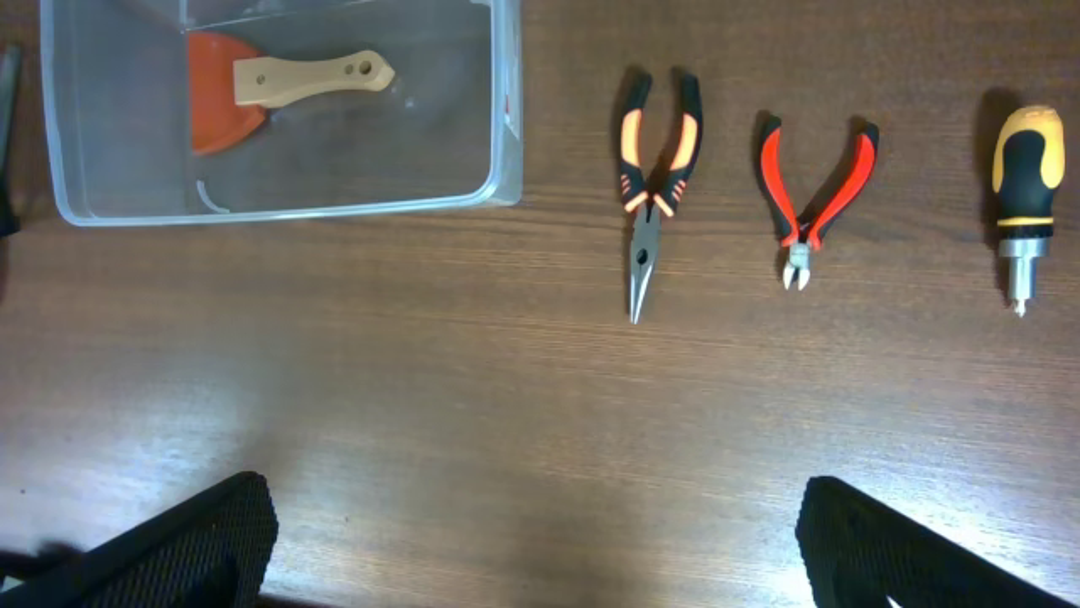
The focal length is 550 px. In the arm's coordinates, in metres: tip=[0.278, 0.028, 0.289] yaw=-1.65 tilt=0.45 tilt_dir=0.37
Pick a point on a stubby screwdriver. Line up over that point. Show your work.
Stubby screwdriver: pixel (1025, 176)
Spot straight below the gripper: (624, 341)
Error right in the picture ≈ 0.228 m
Error up in the picture ≈ 0.103 m
Picture right, in the arm's axes = (cos(yaw), sin(yaw)) = (cos(-1.65), sin(-1.65)) = (-0.079, -0.997)
Picture up, in the arm's axes = (-sin(yaw), cos(yaw)) = (0.997, -0.079)
Move = error right × picture right + error up × picture up = 0.228 × (-0.079, -0.997) + 0.103 × (0.997, -0.079) = (0.085, -0.235) m
Goal = tip + move = (0.278, 0.028) + (0.085, -0.235) = (0.363, -0.207) m
Distance to move = √(0.085² + (-0.235)²) = 0.250 m
Lined up before moving (within 0.02 m)? 0.250 ≥ 0.02, so no
